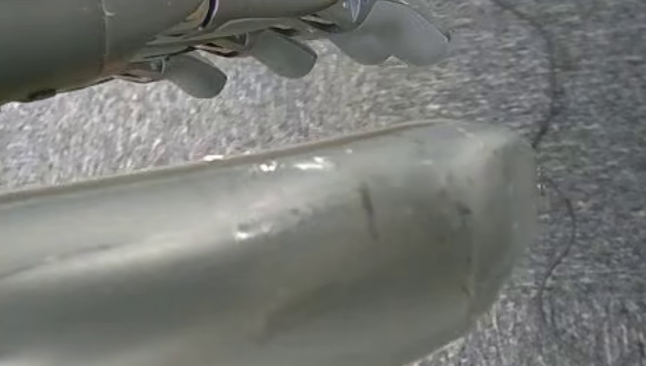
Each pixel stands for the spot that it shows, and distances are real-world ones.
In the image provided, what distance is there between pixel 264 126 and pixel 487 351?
0.390 m

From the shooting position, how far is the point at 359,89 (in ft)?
2.550

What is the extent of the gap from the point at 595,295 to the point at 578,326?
0.037 meters

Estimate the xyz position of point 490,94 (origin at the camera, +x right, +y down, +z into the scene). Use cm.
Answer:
(20.2, -10.7, 74.0)

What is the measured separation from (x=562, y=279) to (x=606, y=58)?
272 mm

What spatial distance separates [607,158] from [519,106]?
11.5cm

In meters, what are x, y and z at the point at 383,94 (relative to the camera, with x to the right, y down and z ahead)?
(0.075, -0.111, 0.768)

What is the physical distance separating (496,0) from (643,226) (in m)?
0.330

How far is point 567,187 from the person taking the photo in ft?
2.242

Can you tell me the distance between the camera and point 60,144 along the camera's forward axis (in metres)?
0.863

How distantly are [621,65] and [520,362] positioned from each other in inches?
14.38

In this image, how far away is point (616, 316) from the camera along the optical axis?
62.9cm

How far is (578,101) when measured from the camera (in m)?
0.713

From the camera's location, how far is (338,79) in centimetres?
78.8

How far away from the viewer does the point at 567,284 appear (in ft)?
2.130

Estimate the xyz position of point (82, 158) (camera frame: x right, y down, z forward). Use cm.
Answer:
(-35.0, -3.5, 84.9)

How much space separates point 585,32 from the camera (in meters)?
0.741

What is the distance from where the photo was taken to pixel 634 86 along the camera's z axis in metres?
0.707
